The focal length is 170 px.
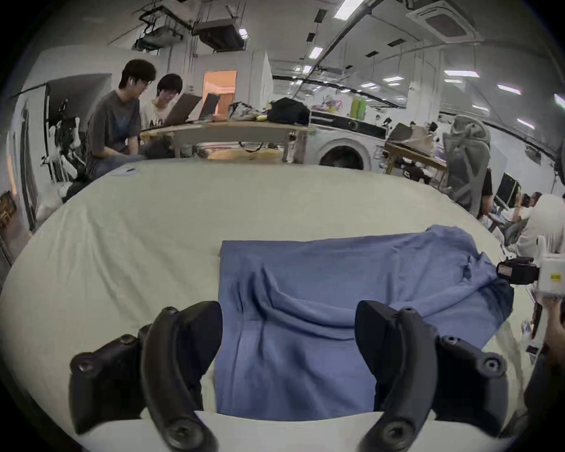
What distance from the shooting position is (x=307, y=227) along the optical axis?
35.0cm

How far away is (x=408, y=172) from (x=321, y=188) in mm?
4229

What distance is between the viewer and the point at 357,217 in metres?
0.408

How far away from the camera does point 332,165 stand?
3.793ft

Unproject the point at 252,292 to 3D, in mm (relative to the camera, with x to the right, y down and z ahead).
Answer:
(-38, 84, 207)

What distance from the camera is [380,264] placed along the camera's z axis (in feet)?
0.835

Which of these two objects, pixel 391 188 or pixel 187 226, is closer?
pixel 187 226

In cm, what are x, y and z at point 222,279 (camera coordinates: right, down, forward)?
(-8.0, 7.2, 21.8)

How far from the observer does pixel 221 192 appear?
1.465 feet

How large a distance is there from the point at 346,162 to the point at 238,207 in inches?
40.62

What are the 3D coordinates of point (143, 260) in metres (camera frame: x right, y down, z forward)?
(-0.225, 0.057, 0.220)

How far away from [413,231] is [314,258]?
0.323 m

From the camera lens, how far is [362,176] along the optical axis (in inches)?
29.67

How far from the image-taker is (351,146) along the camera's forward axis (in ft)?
3.464

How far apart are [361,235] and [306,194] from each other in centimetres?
20.5

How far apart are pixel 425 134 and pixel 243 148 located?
5.176 feet

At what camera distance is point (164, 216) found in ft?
1.073

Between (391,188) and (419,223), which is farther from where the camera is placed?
(391,188)

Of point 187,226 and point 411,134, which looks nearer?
point 187,226

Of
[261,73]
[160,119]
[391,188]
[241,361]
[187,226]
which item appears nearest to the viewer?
[241,361]

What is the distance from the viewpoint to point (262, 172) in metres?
0.633

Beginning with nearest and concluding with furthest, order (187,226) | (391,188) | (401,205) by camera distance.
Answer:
1. (187,226)
2. (401,205)
3. (391,188)

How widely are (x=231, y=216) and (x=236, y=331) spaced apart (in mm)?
242
